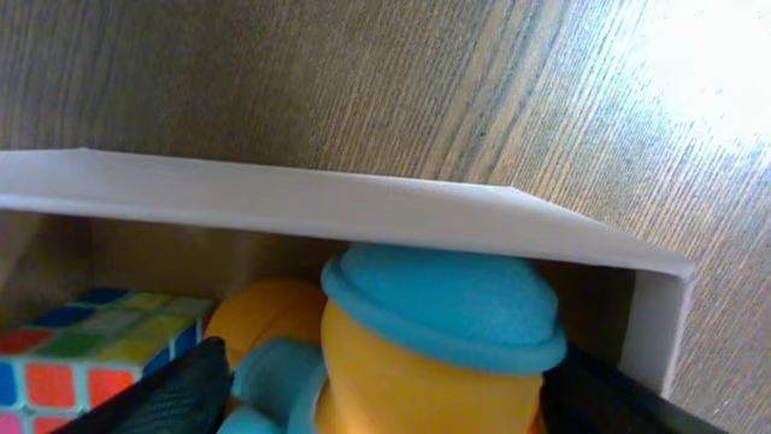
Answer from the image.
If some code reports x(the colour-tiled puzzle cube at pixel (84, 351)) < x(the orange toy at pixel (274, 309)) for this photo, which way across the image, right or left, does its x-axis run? Right
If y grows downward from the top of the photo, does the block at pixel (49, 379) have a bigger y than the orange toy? Yes
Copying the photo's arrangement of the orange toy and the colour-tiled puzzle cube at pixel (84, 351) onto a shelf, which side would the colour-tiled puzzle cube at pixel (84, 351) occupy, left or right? Left
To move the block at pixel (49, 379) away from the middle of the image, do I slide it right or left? Left
